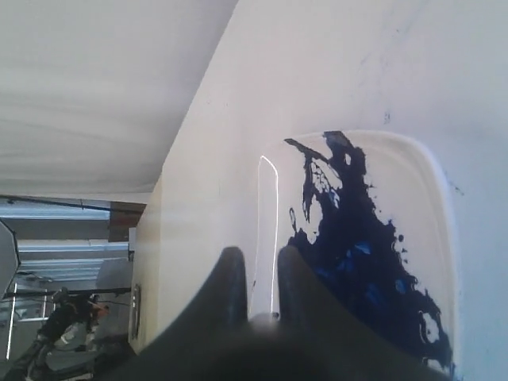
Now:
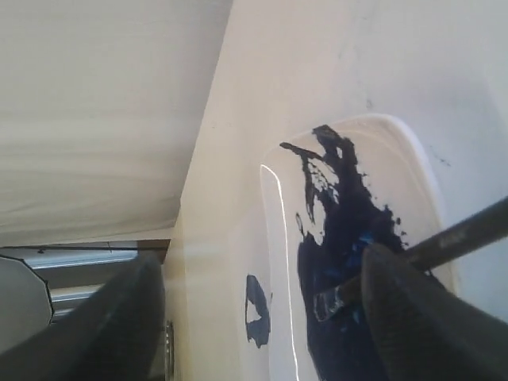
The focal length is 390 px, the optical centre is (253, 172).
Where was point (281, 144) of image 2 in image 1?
[286, 140]
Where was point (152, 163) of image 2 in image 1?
[138, 127]
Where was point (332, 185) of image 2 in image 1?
[335, 189]
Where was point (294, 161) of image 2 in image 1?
[296, 158]
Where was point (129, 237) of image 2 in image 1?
[103, 197]
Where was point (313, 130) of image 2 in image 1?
[324, 133]
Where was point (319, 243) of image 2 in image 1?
[311, 242]
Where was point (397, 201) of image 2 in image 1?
[403, 218]
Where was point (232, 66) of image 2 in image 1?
[238, 44]
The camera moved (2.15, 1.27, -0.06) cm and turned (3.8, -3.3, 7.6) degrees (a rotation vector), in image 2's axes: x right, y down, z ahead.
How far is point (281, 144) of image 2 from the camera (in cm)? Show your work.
In image 1: (286, 140)
Lens distortion: small
Without the rotation = (286, 140) rotated by (-3.8, 3.3, -7.6) degrees = (306, 160)
Parallax in x = 306 - 281 = 25 px
Pixels from centre = 306 - 253 = 53 px
Depth = (focal length * move right - pixels from centre * move ahead) / parallax = (390 * 2.15 - 53 * (-0.06)) / 25 = (838.5 - (-3.18)) / 25 = 841.68 / 25 = 33.7 cm
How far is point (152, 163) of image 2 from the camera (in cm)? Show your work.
In image 1: (138, 127)
Lens distortion: small
Without the rotation = (138, 127) rotated by (-3.8, 3.3, -7.6) degrees = (159, 167)
Parallax in x = 159 - 152 = 7 px, too small to triangulate
Depth: about 122.1 cm
